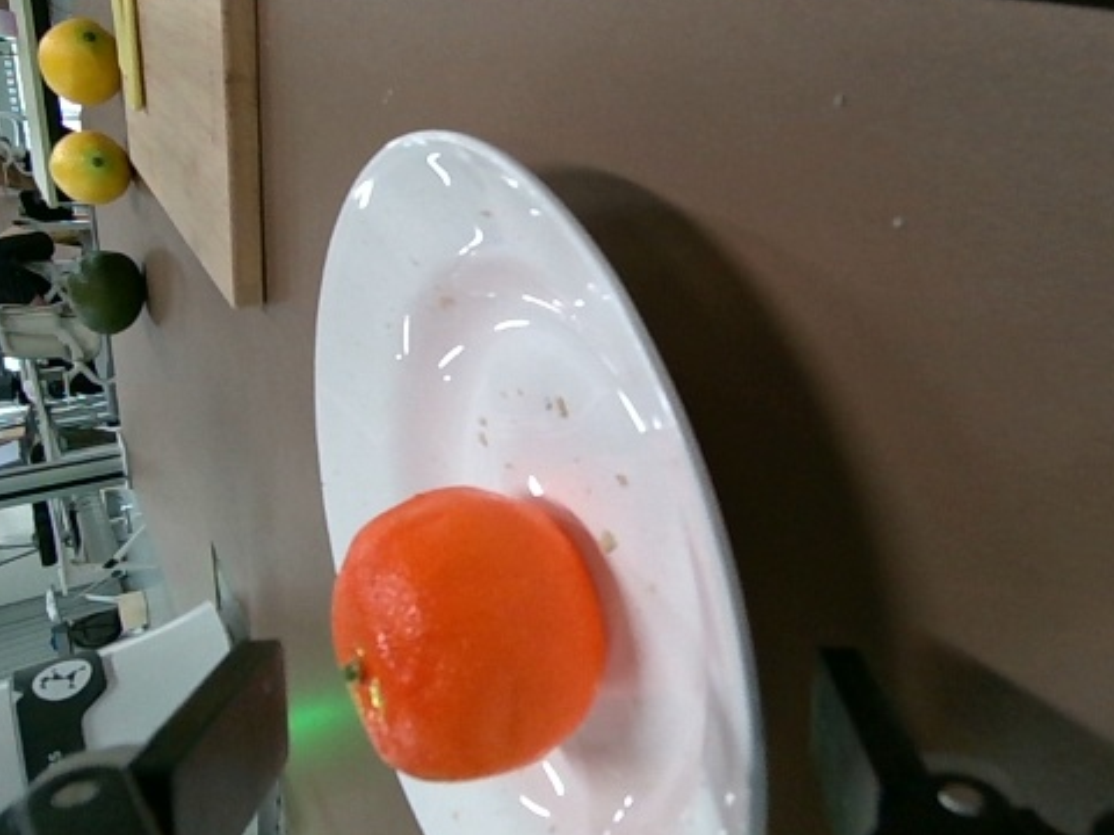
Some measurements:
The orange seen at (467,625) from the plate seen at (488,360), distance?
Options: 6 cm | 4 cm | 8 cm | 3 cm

8 cm

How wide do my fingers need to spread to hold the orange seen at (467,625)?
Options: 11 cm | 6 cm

6 cm

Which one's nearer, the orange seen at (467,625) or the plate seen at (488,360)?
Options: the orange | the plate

the orange

